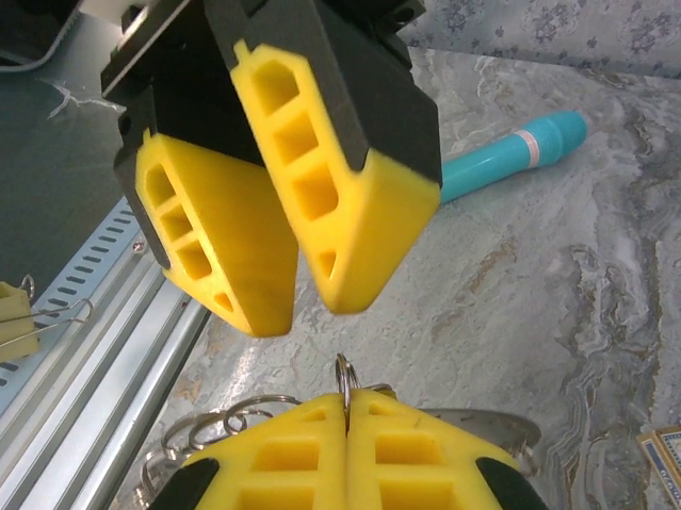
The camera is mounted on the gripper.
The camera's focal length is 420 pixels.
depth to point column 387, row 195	3 in.
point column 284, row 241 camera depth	5 in.
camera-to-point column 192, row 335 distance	12 in.
